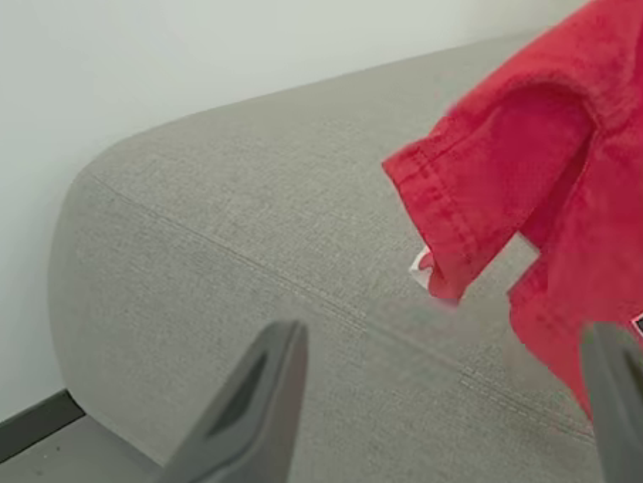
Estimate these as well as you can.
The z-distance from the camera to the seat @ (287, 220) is 19.5 inches.
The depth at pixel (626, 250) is 10.1 inches.
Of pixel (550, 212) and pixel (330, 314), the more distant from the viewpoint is pixel (330, 314).
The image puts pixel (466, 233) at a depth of 11.0 inches.
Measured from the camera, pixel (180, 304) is 20.2 inches away.
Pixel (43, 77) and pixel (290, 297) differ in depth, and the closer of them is pixel (290, 297).
